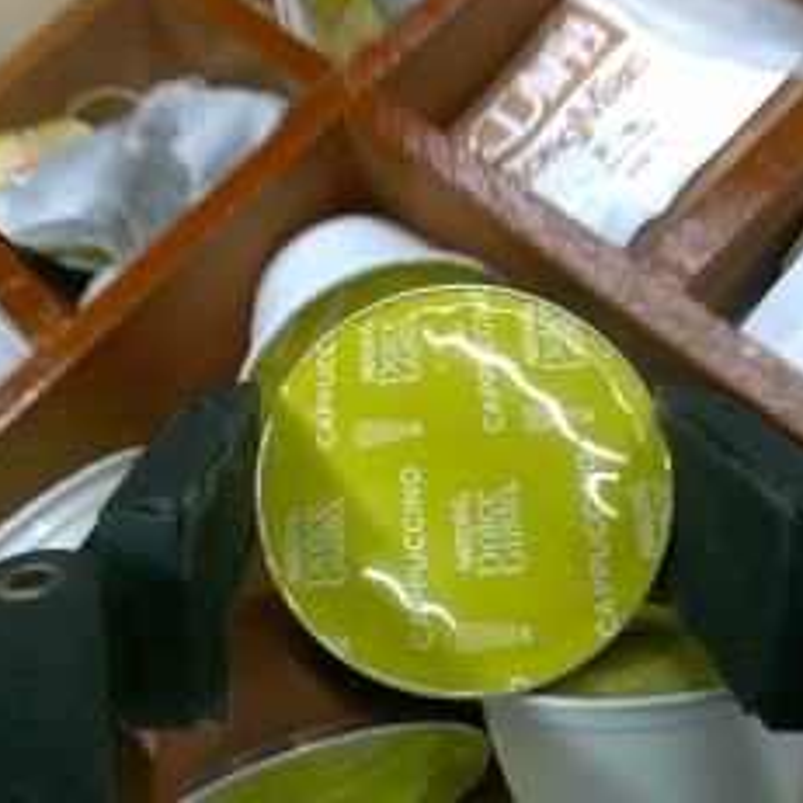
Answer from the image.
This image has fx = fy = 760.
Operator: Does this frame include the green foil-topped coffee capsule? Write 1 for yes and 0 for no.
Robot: 1
